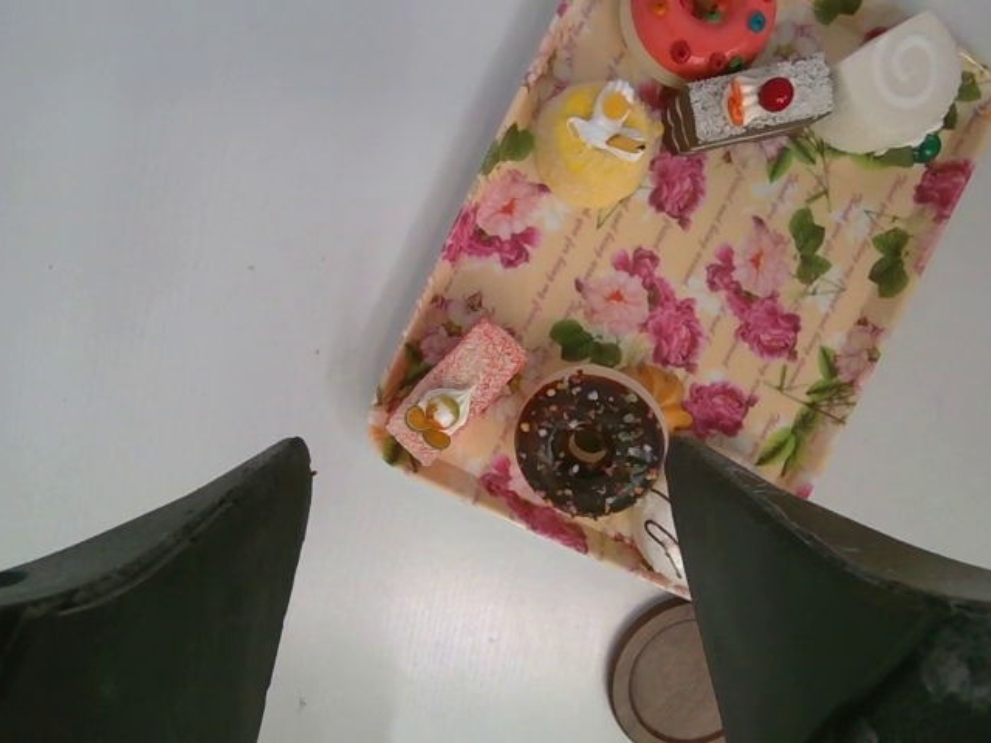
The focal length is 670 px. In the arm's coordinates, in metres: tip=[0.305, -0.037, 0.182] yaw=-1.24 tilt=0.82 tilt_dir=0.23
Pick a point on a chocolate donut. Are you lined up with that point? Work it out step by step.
Chocolate donut: pixel (590, 432)
Spot straight below the gripper: (458, 397)
Gap right in the picture ~ 0.056 m
Gap up in the picture ~ -0.017 m
Picture right, in the arm's axes = (cos(yaw), sin(yaw)) = (cos(-1.24), sin(-1.24)) = (0.325, -0.946)
Picture up, in the arm's axes = (-sin(yaw), cos(yaw)) = (0.946, 0.325)
Move = gap right * picture right + gap up * picture up = 0.056 * (0.325, -0.946) + (-0.017) * (0.946, 0.325) = (0.002, -0.059) m
Goal = tip + move = (0.305, -0.037) + (0.002, -0.059) = (0.307, -0.096) m
Distance to move = sqrt(0.002**2 + (-0.059)**2) = 0.059 m
Lined up (within 0.02 m)? 0.059 >= 0.02, so no
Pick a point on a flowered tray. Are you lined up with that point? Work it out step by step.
Flowered tray: pixel (736, 279)
Spot straight below the gripper: (458, 397)
Gap right in the picture ~ 0.138 m
Gap up in the picture ~ 0.051 m
Picture right, in the arm's axes = (cos(yaw), sin(yaw)) = (cos(-1.24), sin(-1.24)) = (0.325, -0.946)
Picture up, in the arm's axes = (-sin(yaw), cos(yaw)) = (0.946, 0.325)
Move = gap right * picture right + gap up * picture up = 0.138 * (0.325, -0.946) + 0.051 * (0.946, 0.325) = (0.093, -0.114) m
Goal = tip + move = (0.305, -0.037) + (0.093, -0.114) = (0.398, -0.151) m
Distance to move = sqrt(0.093**2 + (-0.114)**2) = 0.147 m
Lined up (within 0.02 m)? 0.147 >= 0.02, so no
